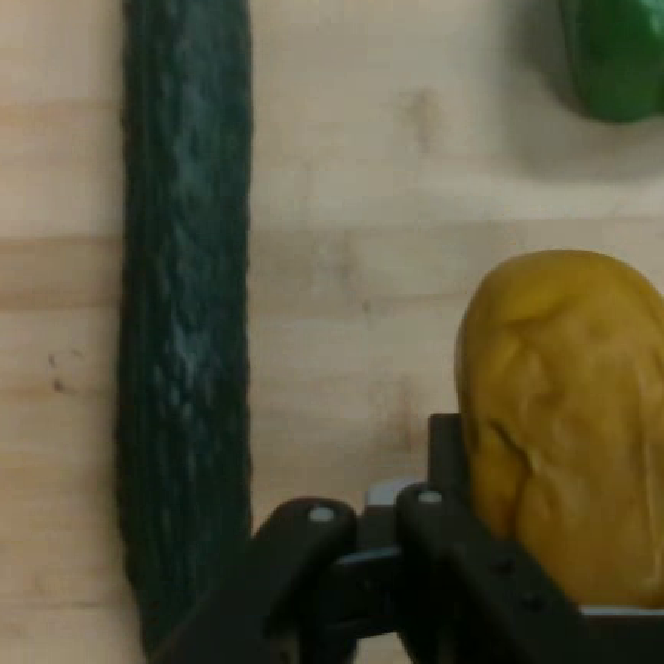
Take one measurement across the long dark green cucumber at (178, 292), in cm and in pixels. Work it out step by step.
True size ≈ 3.4 cm
Edges: (123, 292), (247, 292)
Apparent size = 247 − 123 = 124 px
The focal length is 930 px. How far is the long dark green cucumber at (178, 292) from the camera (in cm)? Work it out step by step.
Depth = focal length × true size ÷ apparent size = 930 × 3.4 ÷ 124 = 25.5 cm
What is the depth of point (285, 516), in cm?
13.1
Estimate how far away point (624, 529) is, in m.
0.14
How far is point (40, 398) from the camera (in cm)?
28.0
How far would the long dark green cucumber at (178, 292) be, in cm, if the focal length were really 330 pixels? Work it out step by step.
Depth = focal length × true size ÷ apparent size = 330 × 3.4 ÷ 124 = 9.0 cm
